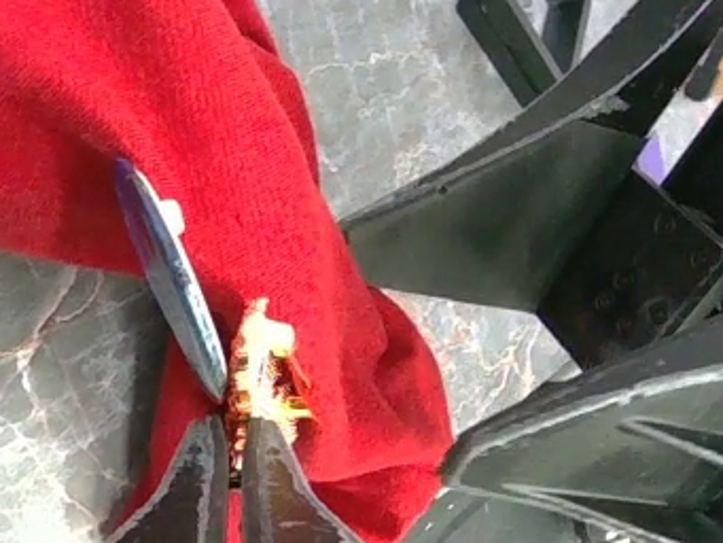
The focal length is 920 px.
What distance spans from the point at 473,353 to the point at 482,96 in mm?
112

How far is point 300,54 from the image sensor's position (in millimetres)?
315

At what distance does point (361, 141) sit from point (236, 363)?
21.2 centimetres

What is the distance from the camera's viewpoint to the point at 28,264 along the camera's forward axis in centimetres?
22.4

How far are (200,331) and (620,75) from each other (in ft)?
0.464

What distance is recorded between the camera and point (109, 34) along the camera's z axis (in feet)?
0.501

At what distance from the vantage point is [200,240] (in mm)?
145

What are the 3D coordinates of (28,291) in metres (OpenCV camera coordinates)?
(-0.085, 0.005, 0.224)

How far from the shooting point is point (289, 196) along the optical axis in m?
0.155

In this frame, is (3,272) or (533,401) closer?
(533,401)

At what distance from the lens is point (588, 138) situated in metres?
0.240

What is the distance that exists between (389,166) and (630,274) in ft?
0.411

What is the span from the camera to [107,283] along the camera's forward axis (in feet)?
0.800

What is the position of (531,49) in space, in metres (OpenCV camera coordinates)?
(0.070, -0.094, 0.409)

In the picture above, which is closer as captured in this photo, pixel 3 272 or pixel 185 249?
pixel 185 249

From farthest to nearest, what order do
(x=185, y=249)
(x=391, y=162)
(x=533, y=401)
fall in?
(x=391, y=162)
(x=533, y=401)
(x=185, y=249)

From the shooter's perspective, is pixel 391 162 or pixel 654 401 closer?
pixel 654 401

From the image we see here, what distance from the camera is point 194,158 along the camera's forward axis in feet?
0.489

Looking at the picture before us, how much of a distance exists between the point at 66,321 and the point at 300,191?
10.3 centimetres

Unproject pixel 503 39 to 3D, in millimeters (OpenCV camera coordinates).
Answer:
(58, -98, 406)

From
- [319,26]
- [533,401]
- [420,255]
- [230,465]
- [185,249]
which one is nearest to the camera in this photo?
[230,465]

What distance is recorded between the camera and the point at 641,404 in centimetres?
18.0
